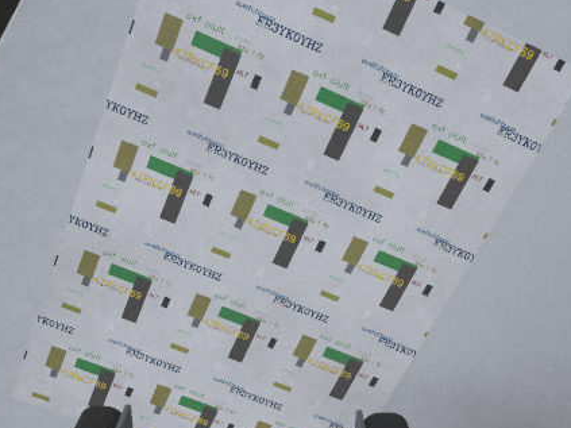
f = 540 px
> Could you tell me how far to the left or right the sheet of paper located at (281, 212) is from the fingers?
right: 11 millimetres
> Which horizontal and vertical shift centers the end effector on pixel (99, 122)?
left: 82 millimetres, up: 64 millimetres
> Would the jaws have to travel up or down in the wrist-cam image to be aimed directly at the sheet of paper?
up
> Q: lateral offset of pixel (51, 365) from the end effector's fingertips.
left: 124 millimetres
> How far to go forward till I'm level with pixel (51, 365)?
136 millimetres
